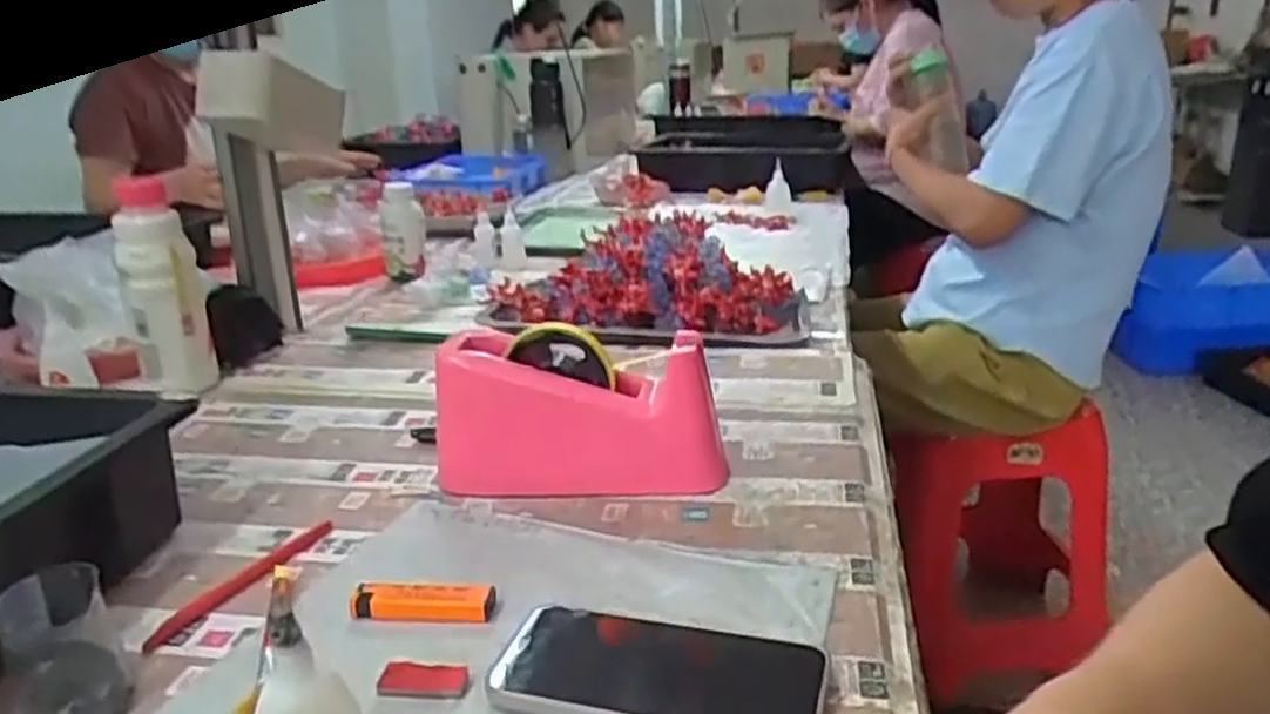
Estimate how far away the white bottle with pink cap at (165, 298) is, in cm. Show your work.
Edges: (132, 176), (191, 394)
Physical size ~ 21.6 cm
Apparent size = sqrt((191 - 132)**2 + (394 - 176)**2) = 226 px
Focal length ~ 920 px
Depth = focal length * physical size / apparent size = 920 * 21.6 / 226 = 87.9 cm
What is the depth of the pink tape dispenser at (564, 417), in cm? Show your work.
Edges: (436, 409), (716, 409)
Physical size ~ 20.3 cm
Apparent size = 716 - 436 = 280 px
Depth = focal length * physical size / apparent size = 920 * 20.3 / 280 = 66.7 cm
